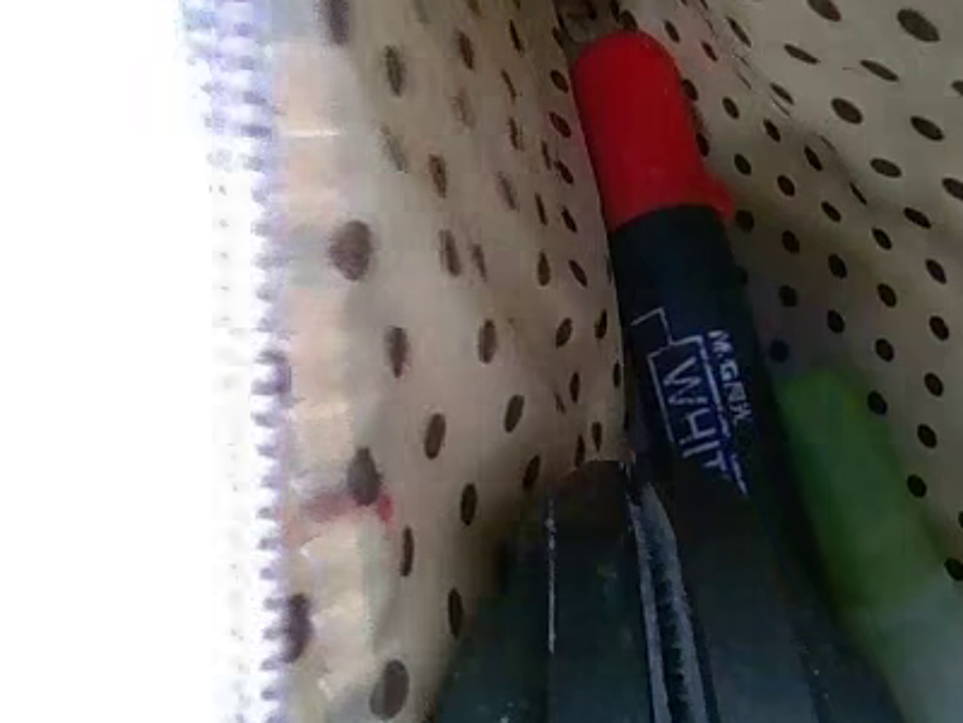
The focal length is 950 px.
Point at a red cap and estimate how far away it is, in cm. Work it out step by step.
Location: (636, 116)
Opposite edges: (624, 32), (666, 205)
Size in pixels = sqrt((666 - 624)**2 + (205 - 32)**2) = 178 px
Real size ~ 2.3 cm
Distance from the camera = focal length * real size / size in pixels = 950 * 2.3 / 178 = 12.3 cm
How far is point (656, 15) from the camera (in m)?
0.116
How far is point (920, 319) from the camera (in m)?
0.110
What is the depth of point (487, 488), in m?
0.079
